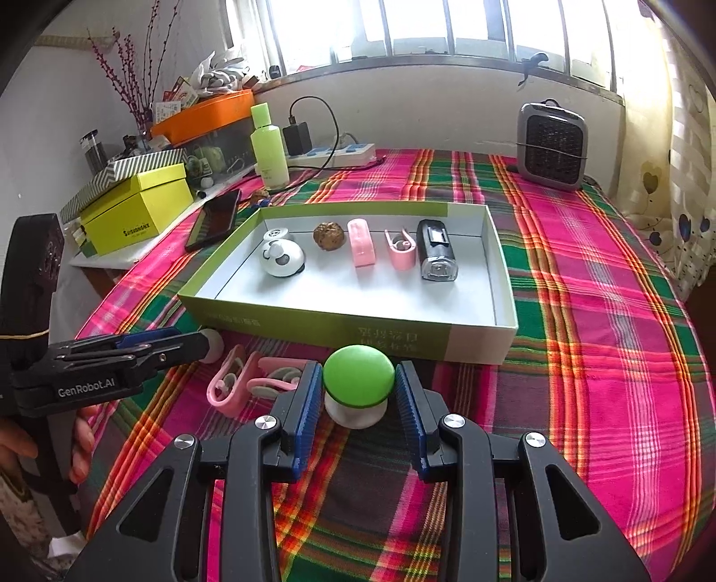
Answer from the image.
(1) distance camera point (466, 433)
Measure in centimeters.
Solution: about 7.2cm
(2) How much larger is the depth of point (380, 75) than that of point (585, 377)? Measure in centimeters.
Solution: about 34.0cm
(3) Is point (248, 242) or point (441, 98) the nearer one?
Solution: point (248, 242)
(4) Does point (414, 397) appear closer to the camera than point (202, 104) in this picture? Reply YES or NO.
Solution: YES
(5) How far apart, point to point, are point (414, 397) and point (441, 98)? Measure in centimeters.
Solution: about 63.2cm
